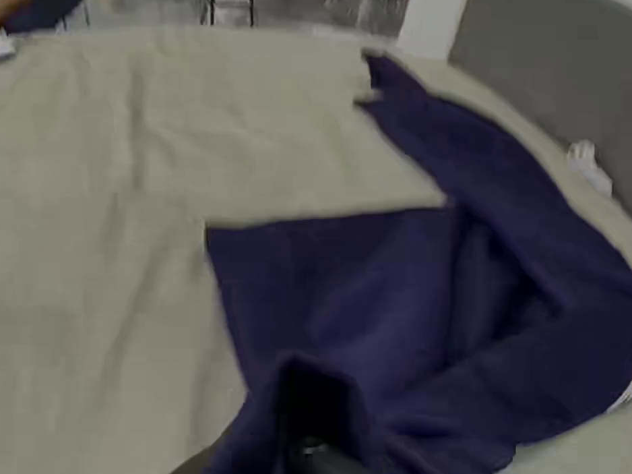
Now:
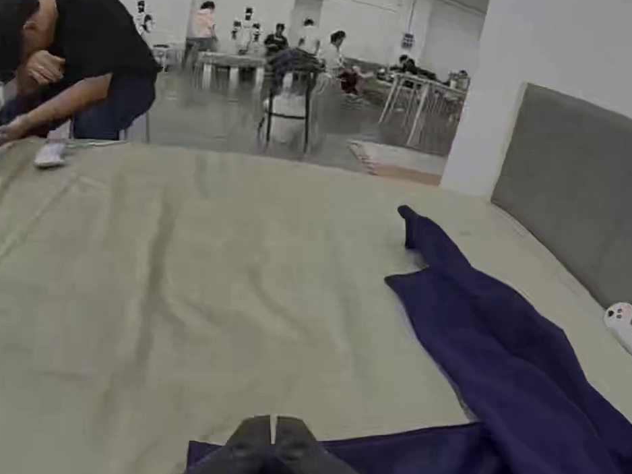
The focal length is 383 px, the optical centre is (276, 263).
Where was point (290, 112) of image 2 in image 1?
[232, 0]
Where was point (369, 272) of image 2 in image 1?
[341, 106]
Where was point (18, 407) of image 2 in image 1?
[18, 242]
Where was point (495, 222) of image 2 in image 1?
[455, 75]
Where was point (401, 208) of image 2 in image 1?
[365, 53]
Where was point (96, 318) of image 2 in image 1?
[84, 156]
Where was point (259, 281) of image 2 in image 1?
[239, 113]
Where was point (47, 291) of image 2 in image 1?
[29, 146]
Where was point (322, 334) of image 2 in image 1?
[308, 149]
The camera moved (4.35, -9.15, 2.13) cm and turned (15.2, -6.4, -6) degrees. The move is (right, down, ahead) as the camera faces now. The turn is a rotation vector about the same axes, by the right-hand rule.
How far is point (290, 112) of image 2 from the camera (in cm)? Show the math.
In image 1: (232, 0)
Lens distortion: too large to triangulate
Depth ≈ 296.5 cm
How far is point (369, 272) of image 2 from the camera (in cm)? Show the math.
In image 1: (341, 106)
Lens distortion: too large to triangulate
Depth ≈ 56.9 cm
